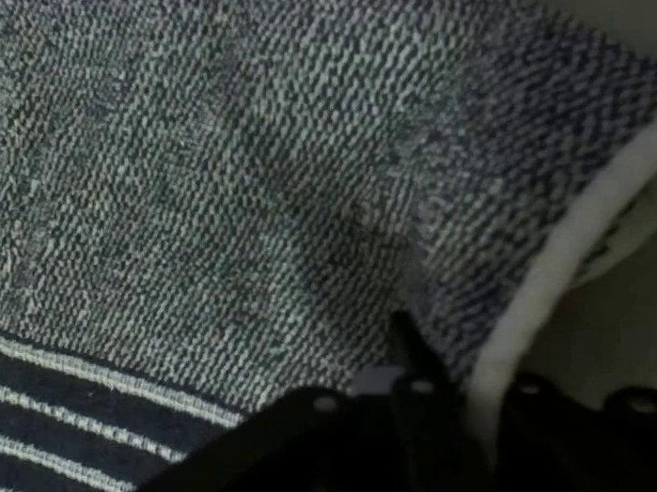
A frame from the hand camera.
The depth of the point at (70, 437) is 243 millimeters.
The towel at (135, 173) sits 219 millimeters from the camera.
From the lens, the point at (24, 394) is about 252 millimeters away.
